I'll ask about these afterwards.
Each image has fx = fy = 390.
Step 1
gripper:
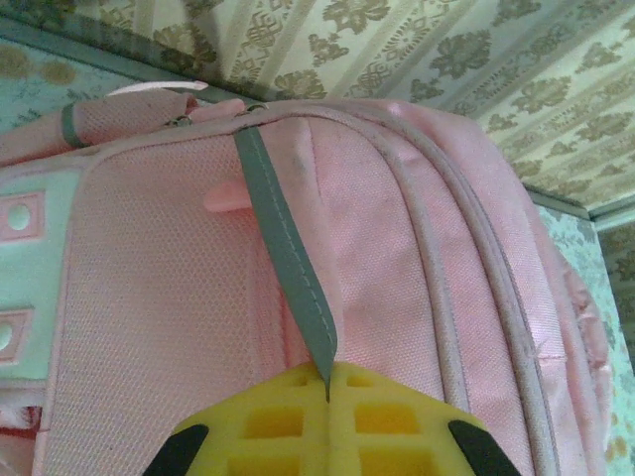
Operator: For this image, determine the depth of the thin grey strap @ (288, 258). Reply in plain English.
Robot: Roughly 97 mm.
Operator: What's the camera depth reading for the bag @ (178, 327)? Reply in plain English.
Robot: 149 mm from the camera.
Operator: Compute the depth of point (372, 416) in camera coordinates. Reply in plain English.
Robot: The camera is 72 mm from point (372, 416).
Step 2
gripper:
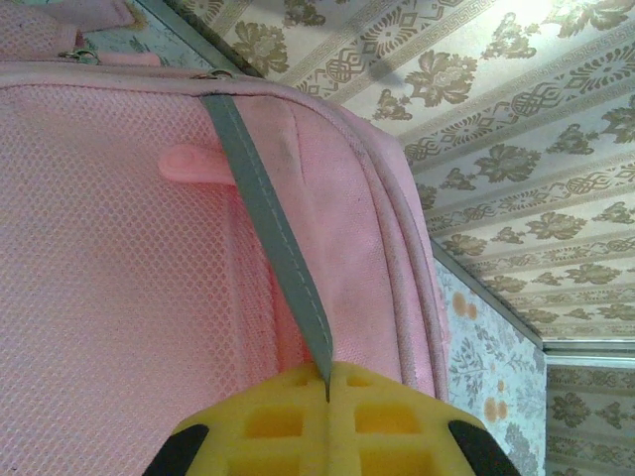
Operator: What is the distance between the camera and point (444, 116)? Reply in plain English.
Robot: Looks like 426 mm.
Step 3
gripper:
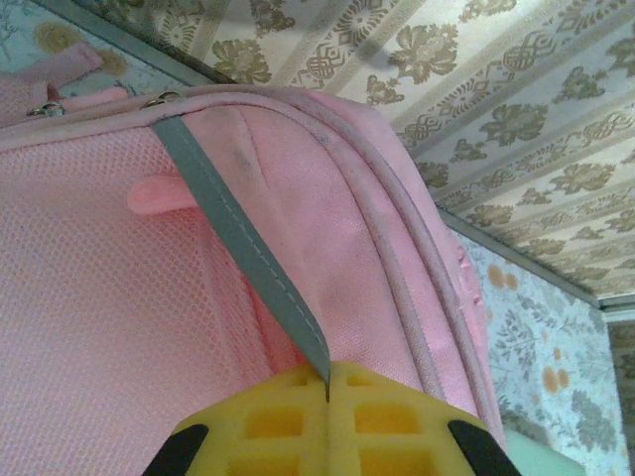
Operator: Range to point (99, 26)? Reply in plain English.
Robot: It's about 382 mm away.
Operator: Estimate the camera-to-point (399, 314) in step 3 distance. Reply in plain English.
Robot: Roughly 121 mm.
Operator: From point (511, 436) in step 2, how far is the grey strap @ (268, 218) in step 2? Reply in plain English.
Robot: My estimate is 734 mm.
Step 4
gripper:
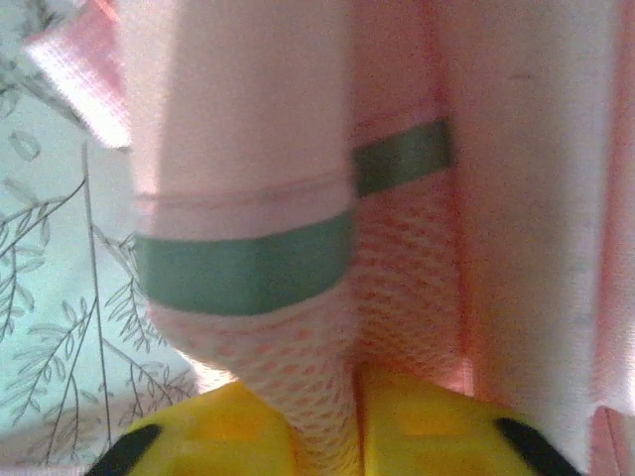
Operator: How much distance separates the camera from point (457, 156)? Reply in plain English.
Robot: 72 mm or so.
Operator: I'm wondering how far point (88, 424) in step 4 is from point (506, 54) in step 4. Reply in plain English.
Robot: Close to 163 mm.
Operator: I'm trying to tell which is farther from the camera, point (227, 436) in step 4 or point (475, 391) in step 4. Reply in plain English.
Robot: The more distant is point (475, 391) in step 4.
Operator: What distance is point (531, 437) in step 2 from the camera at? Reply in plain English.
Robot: Maybe 694 mm.
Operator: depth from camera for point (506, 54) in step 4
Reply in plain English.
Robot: That's 61 mm.
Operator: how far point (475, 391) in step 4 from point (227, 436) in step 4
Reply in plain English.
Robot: Just about 57 mm.
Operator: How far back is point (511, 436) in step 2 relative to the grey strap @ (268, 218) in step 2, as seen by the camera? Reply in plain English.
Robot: 554 mm more distance.
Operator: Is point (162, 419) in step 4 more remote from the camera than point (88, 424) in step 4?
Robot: no
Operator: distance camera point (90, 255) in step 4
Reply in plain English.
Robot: It's 118 mm away.
